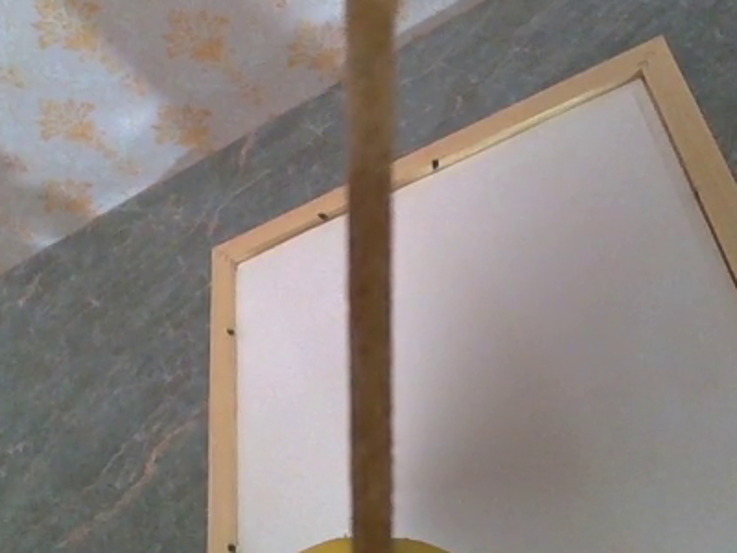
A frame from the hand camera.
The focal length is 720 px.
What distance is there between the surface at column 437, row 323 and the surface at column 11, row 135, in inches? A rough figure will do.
roughly 16 in
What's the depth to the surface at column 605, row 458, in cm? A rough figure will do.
roughly 36 cm
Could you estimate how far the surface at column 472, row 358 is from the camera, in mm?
roughly 422 mm
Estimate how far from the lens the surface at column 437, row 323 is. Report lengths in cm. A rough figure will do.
roughly 45 cm
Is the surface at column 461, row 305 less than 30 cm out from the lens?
no
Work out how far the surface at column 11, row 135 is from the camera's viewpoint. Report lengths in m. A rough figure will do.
roughly 0.62 m
